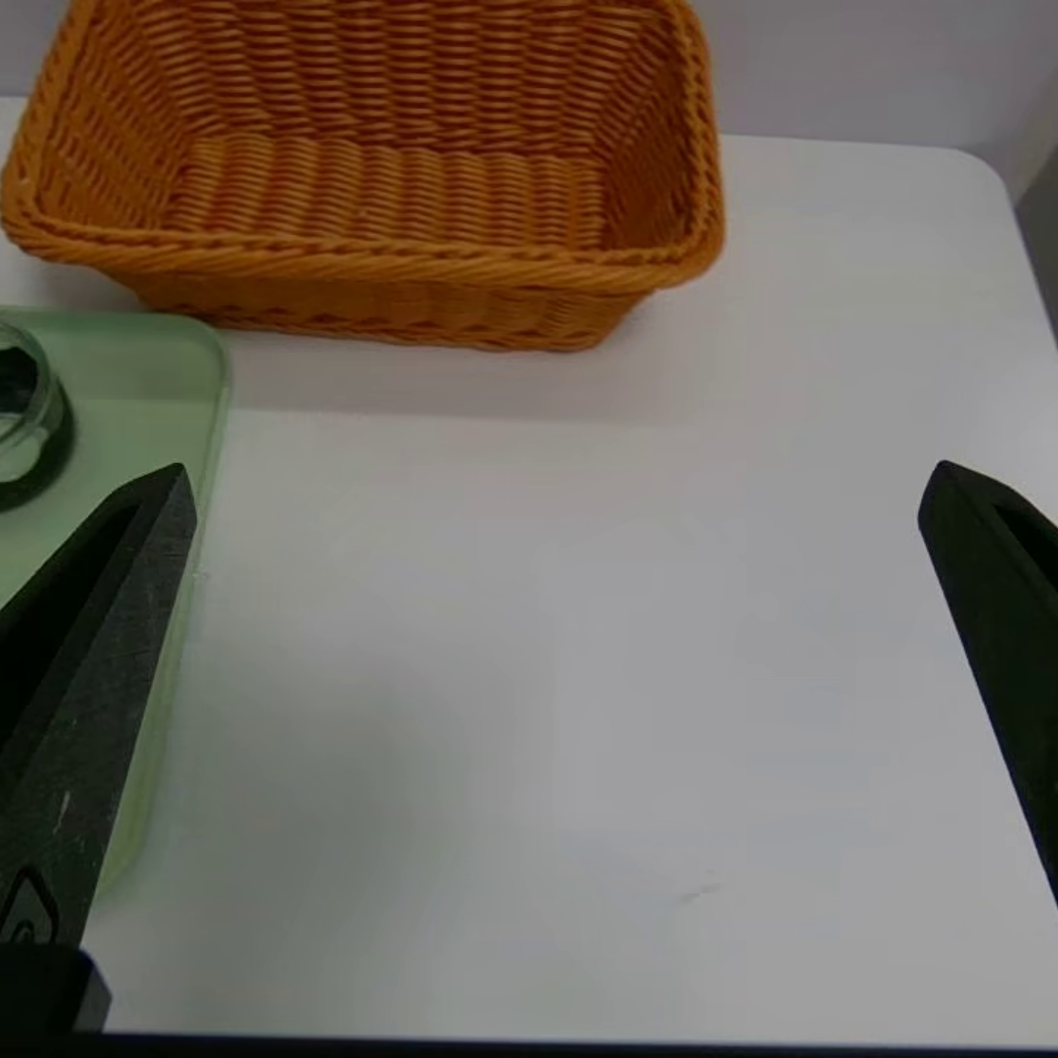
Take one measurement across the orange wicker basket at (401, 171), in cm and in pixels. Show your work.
Real size ~ 29.0 cm
Opposite edges: (3, 174), (719, 174)
Size in pixels = 719 - 3 = 716 px
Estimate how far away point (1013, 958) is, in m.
0.335
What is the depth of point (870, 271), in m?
0.490
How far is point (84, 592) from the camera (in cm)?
9.6
